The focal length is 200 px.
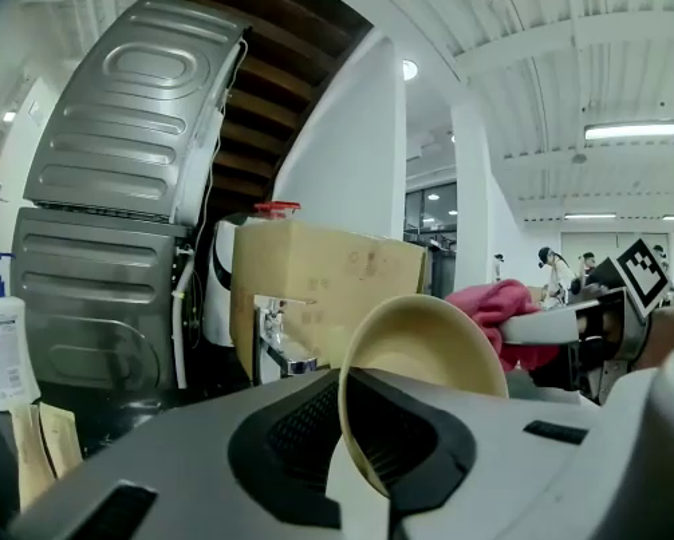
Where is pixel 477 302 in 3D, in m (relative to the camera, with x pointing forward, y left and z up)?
(0.156, -0.125, -0.030)

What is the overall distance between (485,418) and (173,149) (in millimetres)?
713

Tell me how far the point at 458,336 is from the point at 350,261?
36.3 cm

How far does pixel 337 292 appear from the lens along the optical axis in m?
0.469

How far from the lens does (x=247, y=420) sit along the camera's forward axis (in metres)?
0.056

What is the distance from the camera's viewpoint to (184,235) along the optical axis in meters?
0.465

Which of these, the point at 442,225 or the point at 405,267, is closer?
the point at 405,267

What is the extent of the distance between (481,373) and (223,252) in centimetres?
134.4

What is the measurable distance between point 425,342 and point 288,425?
4.38 inches

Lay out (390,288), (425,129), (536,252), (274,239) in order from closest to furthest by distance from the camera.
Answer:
(274,239)
(390,288)
(425,129)
(536,252)

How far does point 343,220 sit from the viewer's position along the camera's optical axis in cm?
115.6

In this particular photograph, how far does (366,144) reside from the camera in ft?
3.430

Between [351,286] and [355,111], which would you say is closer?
[351,286]

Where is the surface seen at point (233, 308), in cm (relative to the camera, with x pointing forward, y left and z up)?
(68.5, 37.1, -14.1)

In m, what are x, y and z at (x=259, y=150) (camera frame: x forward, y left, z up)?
(1.580, 0.699, 1.050)

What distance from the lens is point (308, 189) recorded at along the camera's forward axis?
151.8cm

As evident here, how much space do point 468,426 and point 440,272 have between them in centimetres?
181.8

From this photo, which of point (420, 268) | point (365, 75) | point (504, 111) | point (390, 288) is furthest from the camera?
point (504, 111)

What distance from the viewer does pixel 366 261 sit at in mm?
515

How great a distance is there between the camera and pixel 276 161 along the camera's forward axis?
5.694 ft

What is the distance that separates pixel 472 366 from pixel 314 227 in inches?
14.16

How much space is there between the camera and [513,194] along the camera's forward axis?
3030mm

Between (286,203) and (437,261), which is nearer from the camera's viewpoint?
(286,203)
